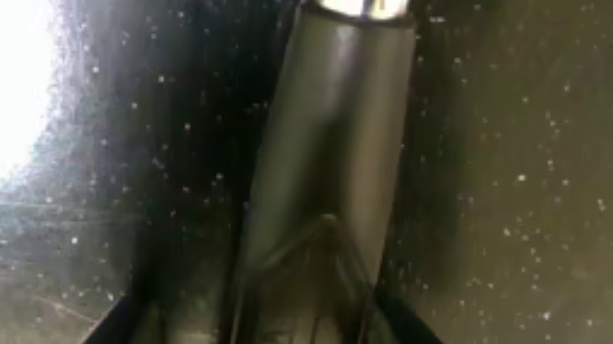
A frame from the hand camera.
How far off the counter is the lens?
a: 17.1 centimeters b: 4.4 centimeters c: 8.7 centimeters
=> c
